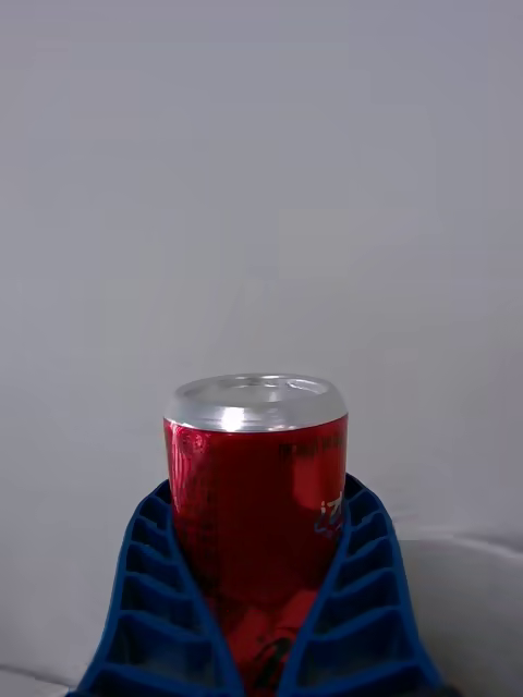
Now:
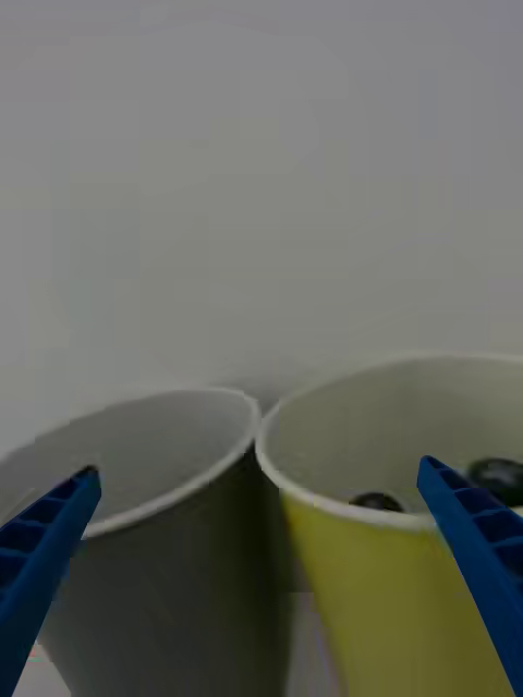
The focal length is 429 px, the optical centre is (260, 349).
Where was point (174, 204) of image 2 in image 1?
[404, 262]
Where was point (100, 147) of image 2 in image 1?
[283, 195]
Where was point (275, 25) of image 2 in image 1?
out of view
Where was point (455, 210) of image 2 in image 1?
out of view
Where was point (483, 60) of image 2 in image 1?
out of view
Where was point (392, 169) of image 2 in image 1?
out of view
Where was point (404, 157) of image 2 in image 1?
out of view
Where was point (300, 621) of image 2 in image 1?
out of view
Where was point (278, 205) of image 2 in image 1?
out of view
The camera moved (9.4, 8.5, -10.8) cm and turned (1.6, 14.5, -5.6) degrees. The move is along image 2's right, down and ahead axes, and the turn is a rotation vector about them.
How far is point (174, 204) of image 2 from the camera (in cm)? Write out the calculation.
Match in image 1: (404, 262)
Lens distortion: small
Without the rotation = (404, 262) rotated by (-1.6, -14.5, 5.6) degrees = (297, 287)
Shift in x = 297 - 174 = 123 px
Pixels from centre = 297 - 260 = 37 px
Depth = (focal length × move right - pixels from centre × move ahead) / shift = (429 × 9.4 - 37 × (-10.8)) / 123 = (4032.6 - (-399.6)) / 123 = 4432.2 / 123 = 36.0 cm
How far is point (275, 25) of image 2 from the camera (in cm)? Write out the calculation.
Match in image 1: out of view, so can't triangulate
Depth by eye ≈ 30.8 cm
